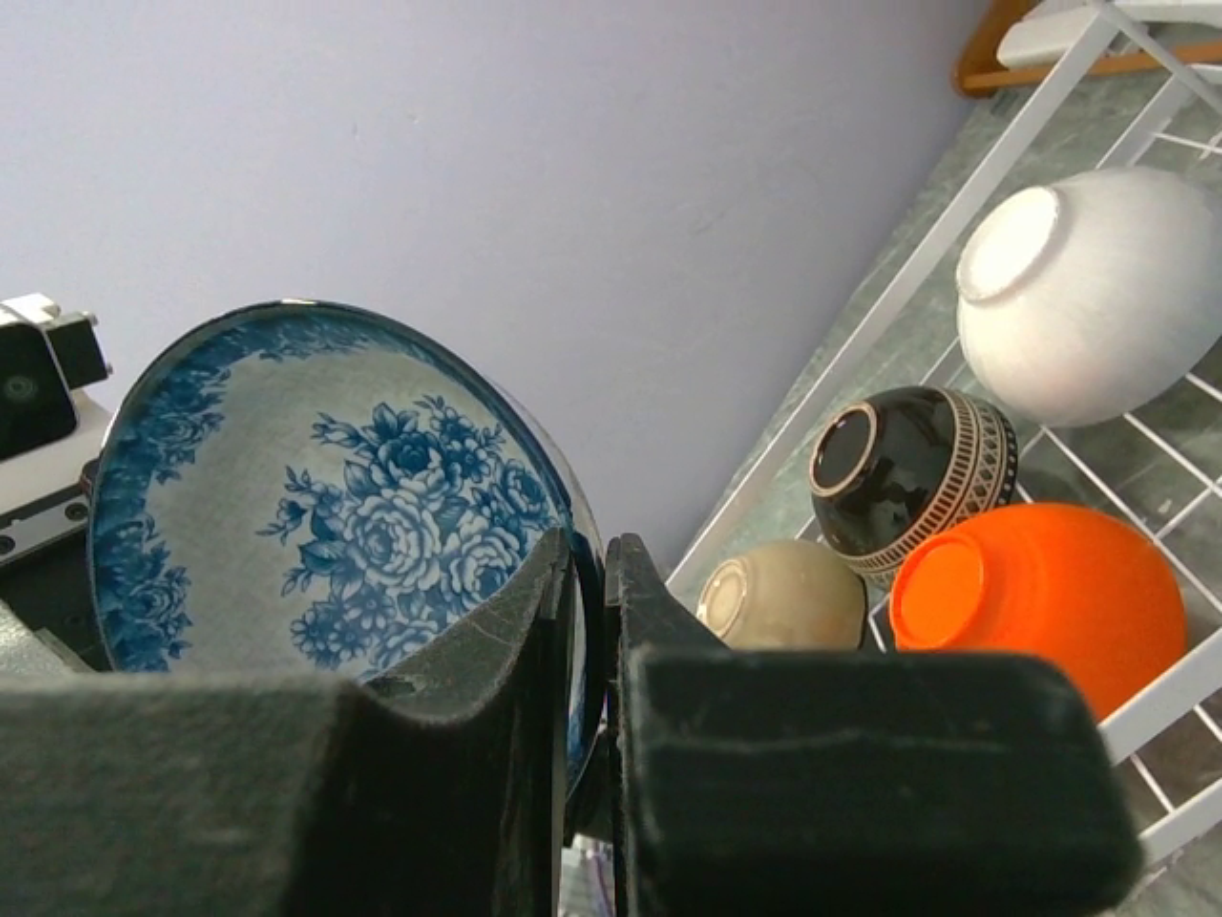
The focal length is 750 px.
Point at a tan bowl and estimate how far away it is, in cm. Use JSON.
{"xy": [783, 597], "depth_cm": 40.6}
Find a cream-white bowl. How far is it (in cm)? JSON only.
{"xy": [1098, 287], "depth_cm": 28.9}
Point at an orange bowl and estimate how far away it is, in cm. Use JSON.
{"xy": [1051, 602], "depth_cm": 25.4}
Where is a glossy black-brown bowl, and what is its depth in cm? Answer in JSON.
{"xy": [917, 478], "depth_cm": 35.0}
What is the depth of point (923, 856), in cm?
3.0
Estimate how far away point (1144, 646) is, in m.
0.245
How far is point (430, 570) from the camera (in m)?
0.184
